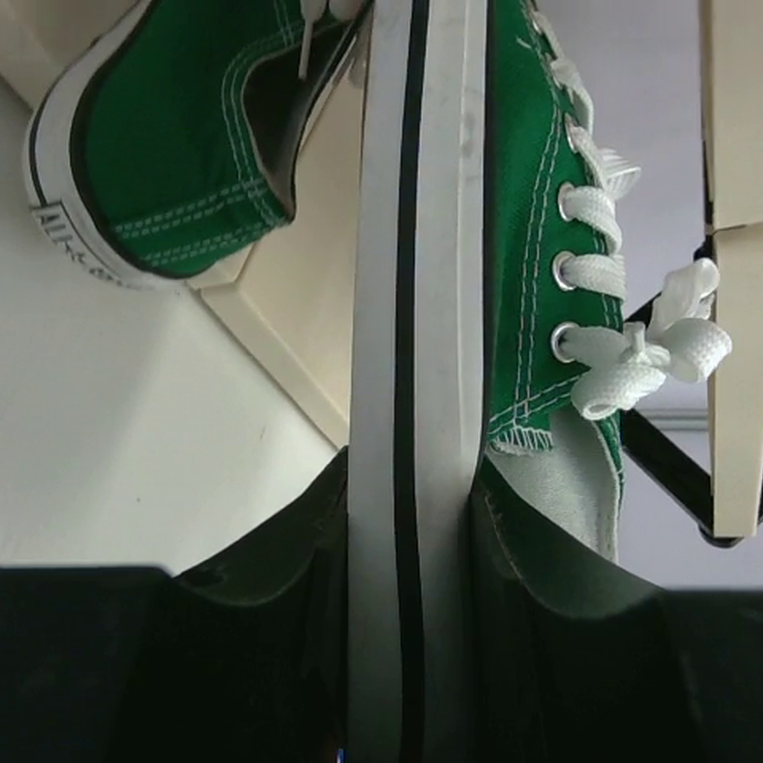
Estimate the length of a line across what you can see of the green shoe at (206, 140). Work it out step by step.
Physical span ≈ 7.2 cm
Endpoints: (53, 89), (293, 169)
Apparent span = √((293 - 53)² + (169 - 89)²) = 253 px
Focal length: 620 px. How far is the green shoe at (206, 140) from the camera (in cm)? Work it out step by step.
Distance from the camera = focal length × physical span / apparent span = 620 × 7.2 / 253 = 17.6 cm
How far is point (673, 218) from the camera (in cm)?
68.8
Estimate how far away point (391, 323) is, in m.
0.111
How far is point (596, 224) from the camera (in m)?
0.154
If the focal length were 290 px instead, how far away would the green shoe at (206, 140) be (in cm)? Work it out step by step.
Distance from the camera = focal length × physical span / apparent span = 290 × 7.2 / 253 = 8.3 cm
